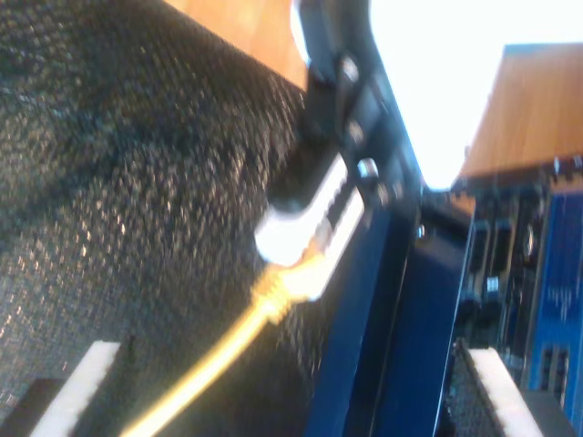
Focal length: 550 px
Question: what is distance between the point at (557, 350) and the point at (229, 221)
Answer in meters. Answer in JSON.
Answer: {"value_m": 0.316}

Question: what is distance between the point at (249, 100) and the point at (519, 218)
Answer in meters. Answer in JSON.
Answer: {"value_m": 0.294}

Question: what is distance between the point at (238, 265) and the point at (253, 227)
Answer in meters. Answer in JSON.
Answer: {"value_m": 0.041}

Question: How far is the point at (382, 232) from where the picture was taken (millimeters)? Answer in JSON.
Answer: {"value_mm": 705}

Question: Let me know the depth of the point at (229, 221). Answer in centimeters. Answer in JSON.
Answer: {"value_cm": 53.2}

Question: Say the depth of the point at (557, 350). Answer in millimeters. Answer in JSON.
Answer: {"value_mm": 485}

